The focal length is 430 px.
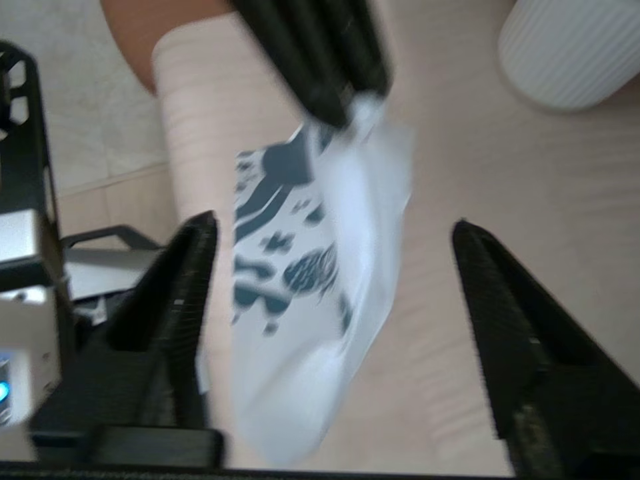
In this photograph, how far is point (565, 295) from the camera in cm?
26.3

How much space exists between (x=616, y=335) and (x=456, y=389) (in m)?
0.10

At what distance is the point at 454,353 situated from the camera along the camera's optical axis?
0.25 metres

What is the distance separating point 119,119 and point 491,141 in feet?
4.04

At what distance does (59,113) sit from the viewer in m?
1.27

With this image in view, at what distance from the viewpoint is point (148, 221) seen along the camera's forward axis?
3.763ft

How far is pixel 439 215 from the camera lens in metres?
0.28

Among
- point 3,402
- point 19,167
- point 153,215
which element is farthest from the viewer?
point 153,215

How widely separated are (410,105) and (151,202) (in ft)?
3.32

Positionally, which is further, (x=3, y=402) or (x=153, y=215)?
(x=153, y=215)

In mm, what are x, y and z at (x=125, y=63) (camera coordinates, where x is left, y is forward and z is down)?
(618, 1311, -559)

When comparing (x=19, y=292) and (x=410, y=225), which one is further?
(x=19, y=292)

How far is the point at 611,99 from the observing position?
304 millimetres

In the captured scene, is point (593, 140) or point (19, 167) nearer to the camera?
point (593, 140)

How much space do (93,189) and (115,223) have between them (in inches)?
5.20

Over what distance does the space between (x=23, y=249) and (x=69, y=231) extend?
810 millimetres

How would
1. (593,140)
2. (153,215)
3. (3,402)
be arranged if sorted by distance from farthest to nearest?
(153,215), (3,402), (593,140)

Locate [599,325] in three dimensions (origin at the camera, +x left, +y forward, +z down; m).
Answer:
(-0.164, 0.256, 0.050)

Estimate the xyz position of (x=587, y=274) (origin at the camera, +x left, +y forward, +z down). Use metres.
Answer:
(-0.163, 0.267, 0.021)

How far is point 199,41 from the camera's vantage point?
1.040 feet

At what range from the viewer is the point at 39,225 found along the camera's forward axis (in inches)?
17.65

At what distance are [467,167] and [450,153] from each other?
1.5 centimetres

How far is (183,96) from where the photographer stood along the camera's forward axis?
1.009ft
